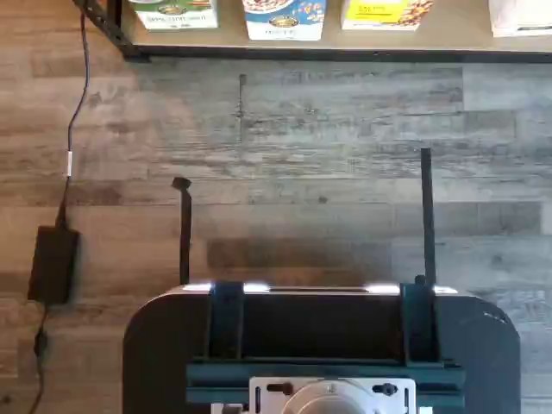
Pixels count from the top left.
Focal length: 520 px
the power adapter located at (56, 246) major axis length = 15.1 cm
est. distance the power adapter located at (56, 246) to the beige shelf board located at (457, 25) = 82.8 cm
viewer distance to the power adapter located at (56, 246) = 98.1 cm
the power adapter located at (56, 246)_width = 7.3 cm
